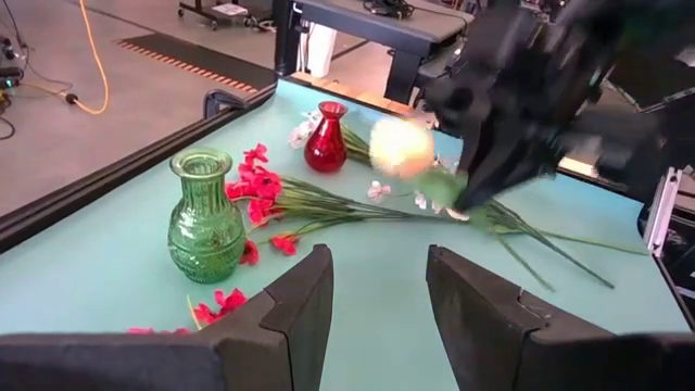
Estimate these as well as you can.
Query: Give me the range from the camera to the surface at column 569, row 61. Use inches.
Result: 9.5
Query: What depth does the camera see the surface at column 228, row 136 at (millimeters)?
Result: 590
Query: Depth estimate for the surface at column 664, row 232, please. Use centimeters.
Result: 57.7
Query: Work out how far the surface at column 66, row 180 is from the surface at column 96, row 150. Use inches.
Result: 11.2
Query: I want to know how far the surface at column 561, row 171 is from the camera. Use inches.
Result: 27.2
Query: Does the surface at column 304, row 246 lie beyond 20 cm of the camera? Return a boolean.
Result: True
